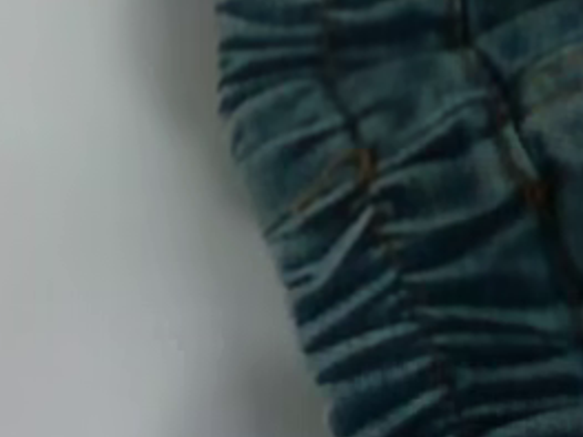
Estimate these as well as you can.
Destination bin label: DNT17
**I want to know how far the elastic waist @ (x=329, y=225) is from the camera.**
It's roughly 23.0 cm from the lens.

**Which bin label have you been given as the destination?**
The destination bin label is DNT17.

**Point (x=404, y=12): more than 20 cm from the lens or not?**
yes

**What's the depth of point (x=391, y=298) in this frame?**
22.6 cm or so.

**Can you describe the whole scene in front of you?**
A piece of bunched blue denim fills the right side of my view, with many folds and some orange-brown stitching along its seams. The left side is a plain whitish-grey surface with soft shadows near the fabric. The image is somewhat blurry.

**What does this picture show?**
It shows a close-up of gathered blue denim fabric with orange-brown stitching, lying against a plain pale surface.

